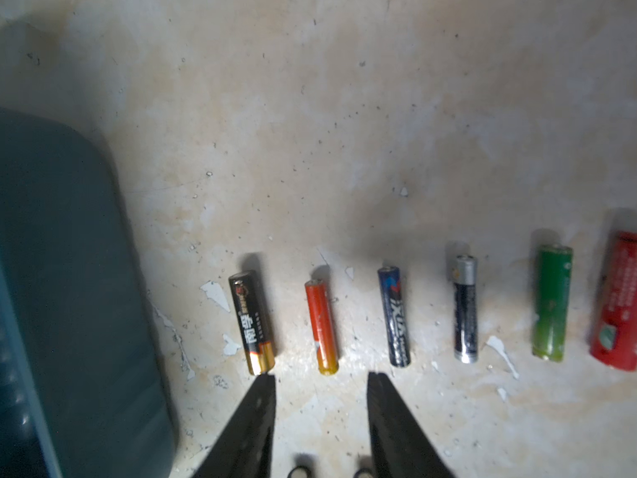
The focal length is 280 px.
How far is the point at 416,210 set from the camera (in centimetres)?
12.9

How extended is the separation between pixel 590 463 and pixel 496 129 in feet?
0.460

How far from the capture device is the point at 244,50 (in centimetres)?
13.5

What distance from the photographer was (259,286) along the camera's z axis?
15.2 centimetres

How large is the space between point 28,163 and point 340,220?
0.139m

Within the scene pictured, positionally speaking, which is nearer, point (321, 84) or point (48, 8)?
point (321, 84)

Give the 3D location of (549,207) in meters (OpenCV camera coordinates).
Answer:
(0.093, -0.012, 0.117)

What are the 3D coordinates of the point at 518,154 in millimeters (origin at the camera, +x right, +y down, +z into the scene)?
(81, -32, 117)

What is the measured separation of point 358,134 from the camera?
0.129 m

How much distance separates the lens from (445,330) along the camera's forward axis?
5.26 inches

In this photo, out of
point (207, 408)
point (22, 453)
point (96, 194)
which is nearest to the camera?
point (96, 194)

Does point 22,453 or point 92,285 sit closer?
point 92,285

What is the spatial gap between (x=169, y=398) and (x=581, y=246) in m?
0.229

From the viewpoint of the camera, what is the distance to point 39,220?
0.115 metres

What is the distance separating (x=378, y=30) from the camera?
0.121 m

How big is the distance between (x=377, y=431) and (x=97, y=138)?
201 millimetres

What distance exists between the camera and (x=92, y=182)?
145mm

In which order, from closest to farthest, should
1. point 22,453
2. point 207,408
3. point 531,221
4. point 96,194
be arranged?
point 531,221 → point 96,194 → point 207,408 → point 22,453

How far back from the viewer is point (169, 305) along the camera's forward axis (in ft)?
0.551

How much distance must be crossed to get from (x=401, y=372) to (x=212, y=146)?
0.471 feet

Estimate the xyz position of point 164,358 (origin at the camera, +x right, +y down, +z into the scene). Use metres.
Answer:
(-0.097, 0.070, 0.175)

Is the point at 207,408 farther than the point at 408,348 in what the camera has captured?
Yes
